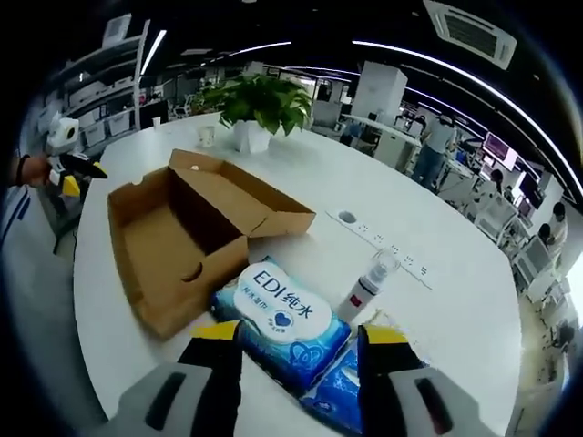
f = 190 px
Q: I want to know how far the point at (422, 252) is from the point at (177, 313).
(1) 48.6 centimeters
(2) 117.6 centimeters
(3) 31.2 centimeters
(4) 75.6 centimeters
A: 1
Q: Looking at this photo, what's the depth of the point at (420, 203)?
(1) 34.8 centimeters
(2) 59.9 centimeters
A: 2
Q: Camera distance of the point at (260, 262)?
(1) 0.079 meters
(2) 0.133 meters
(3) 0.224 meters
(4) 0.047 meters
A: 3
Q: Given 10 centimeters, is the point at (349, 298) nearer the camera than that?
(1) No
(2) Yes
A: 1
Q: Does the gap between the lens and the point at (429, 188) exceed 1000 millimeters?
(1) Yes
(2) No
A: 1
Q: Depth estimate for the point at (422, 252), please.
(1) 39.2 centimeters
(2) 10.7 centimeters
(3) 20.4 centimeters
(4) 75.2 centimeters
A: 1
